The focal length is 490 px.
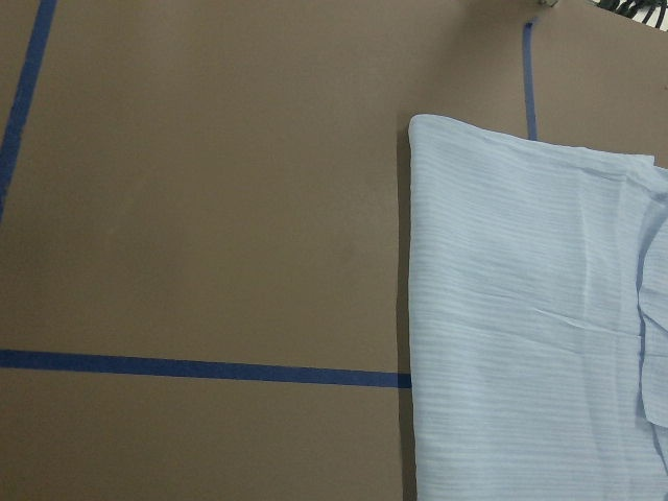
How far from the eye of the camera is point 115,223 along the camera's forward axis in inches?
11.97

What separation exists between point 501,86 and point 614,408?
0.291 meters

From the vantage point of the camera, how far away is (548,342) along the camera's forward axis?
15.10 inches

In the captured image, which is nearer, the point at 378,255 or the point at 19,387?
the point at 19,387

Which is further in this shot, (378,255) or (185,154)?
(378,255)

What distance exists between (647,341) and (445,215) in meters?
0.212

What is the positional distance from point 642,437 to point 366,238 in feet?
0.908

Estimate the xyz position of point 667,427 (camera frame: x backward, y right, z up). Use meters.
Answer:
(-0.399, 0.276, -0.144)

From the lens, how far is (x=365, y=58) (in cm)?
40.2

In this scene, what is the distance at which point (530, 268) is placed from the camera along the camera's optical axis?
398 mm

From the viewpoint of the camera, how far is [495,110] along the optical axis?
432 millimetres

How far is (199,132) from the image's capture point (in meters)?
0.338

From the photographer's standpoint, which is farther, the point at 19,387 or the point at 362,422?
the point at 362,422

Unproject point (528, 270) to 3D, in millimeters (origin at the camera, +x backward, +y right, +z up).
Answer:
(-397, 158, -14)

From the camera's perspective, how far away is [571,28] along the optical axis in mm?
494

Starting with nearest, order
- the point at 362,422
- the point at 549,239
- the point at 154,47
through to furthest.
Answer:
the point at 362,422 → the point at 154,47 → the point at 549,239

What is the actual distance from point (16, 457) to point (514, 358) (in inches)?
12.89

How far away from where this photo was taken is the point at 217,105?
1.141ft

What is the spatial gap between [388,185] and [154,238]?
0.175 metres

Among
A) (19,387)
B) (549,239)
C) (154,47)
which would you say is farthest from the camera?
(549,239)

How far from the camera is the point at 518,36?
46.6cm

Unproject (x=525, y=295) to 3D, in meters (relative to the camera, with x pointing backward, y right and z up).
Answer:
(-0.389, 0.153, -0.034)

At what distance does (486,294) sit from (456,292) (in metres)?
0.027
